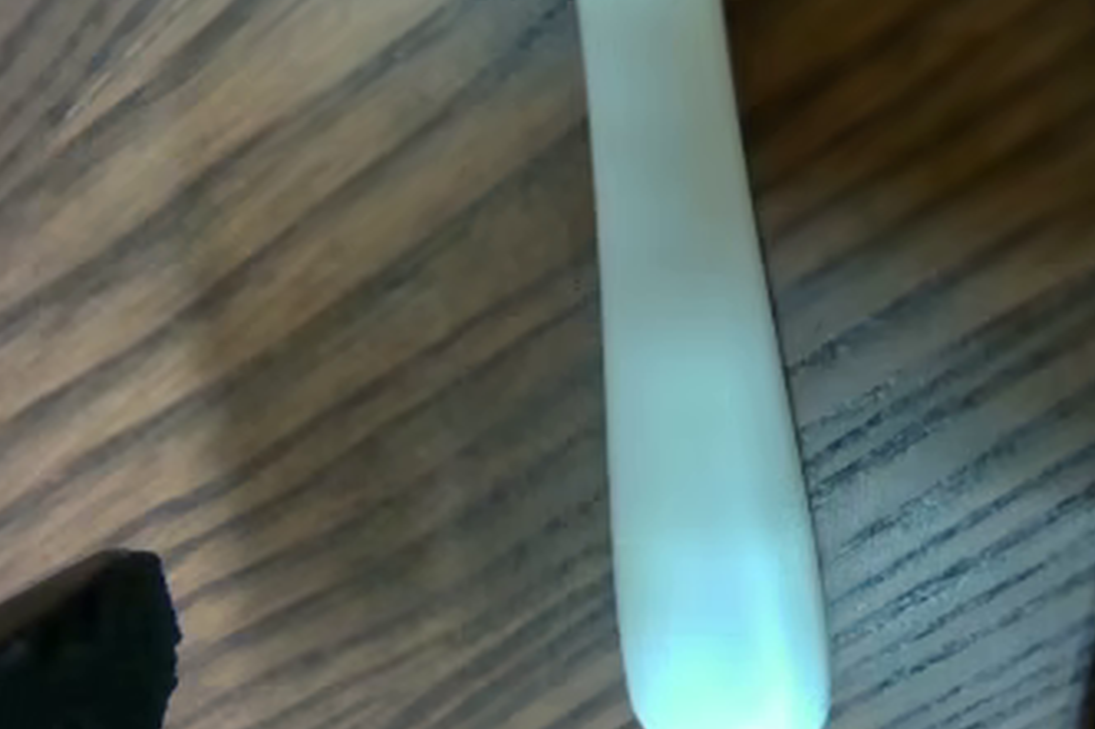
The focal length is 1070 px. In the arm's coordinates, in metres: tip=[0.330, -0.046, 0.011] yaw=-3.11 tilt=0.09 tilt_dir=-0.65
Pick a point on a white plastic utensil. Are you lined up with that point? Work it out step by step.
White plastic utensil: at (690, 295)
Where the gripper would land: (674, 494)
Gap right in the picture ≈ 0.002 m
Gap up in the picture ≈ 0.023 m
Picture right, in the arm's axes = (cos(yaw), sin(yaw)) = (cos(-3.11), sin(-3.11)) = (-1.000, -0.032)
Picture up, in the arm's axes = (-sin(yaw), cos(yaw)) = (0.032, -1.000)
Move = gap right × picture right + gap up × picture up = 0.002 × (-1.000, -0.032) + 0.023 × (0.032, -1.000) = (-0.001, -0.023) m
Target = tip + move = (0.330, -0.046) + (-0.001, -0.023) = (0.329, -0.069) m
Length of the move = √((-0.001)² + (-0.023)²) = 0.023 m
Lined up (within 0.02 m)? 0.023 ≥ 0.02, so no
